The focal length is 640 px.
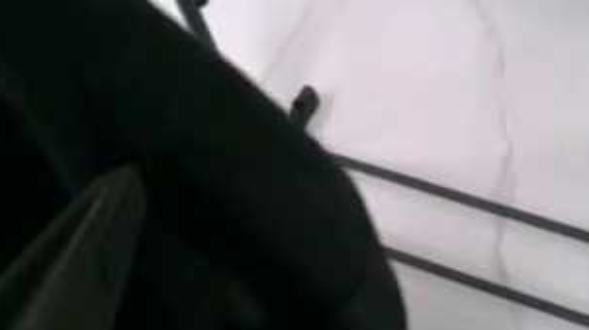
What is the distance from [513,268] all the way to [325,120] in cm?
46.1

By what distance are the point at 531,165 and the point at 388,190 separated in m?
0.264

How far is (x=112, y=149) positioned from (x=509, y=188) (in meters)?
1.053

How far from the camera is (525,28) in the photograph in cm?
127.9

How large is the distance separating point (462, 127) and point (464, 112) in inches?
1.41

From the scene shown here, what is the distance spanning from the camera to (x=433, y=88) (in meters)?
1.250

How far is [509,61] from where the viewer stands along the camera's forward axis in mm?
1249

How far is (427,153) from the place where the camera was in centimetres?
118.4

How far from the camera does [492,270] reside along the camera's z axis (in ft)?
3.441

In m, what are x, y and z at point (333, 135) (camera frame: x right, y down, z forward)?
(0.078, -0.056, 1.239)

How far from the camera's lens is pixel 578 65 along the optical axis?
3.984 ft

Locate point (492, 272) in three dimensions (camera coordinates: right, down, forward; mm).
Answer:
(335, 183, 1047)

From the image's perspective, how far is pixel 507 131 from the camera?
46.26 inches

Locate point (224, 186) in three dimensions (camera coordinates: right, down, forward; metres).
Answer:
(-0.019, 0.006, 0.177)

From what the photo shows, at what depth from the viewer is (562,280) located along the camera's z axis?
101.7 cm

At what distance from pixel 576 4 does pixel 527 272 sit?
0.599 meters

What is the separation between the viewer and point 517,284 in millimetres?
1028
